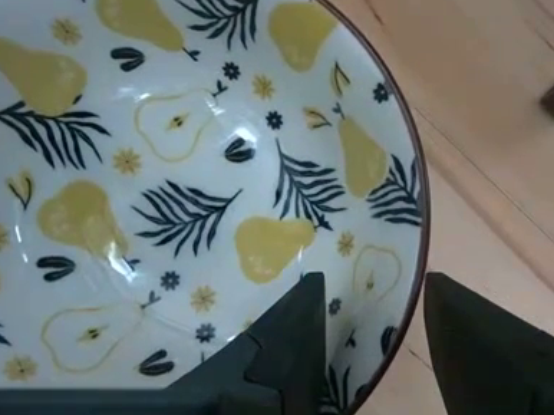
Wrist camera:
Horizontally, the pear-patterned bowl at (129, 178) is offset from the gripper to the left.
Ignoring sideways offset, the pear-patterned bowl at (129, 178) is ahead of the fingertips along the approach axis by 31 mm.
